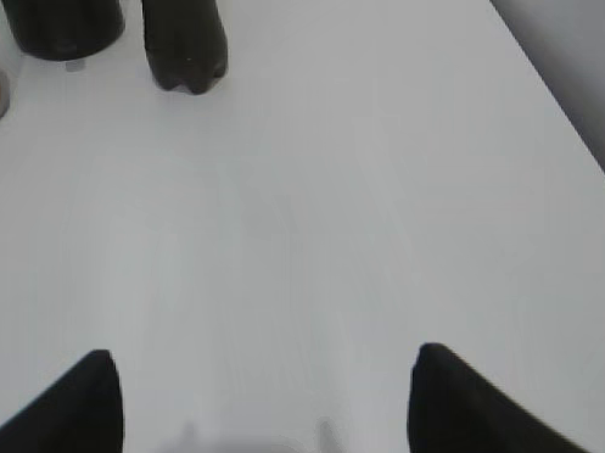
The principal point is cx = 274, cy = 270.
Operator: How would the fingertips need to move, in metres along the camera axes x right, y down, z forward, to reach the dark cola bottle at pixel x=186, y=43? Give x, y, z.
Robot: (-0.058, -0.179, 0.284)
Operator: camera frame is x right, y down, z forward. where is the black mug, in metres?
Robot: (-0.164, -0.176, 0.441)
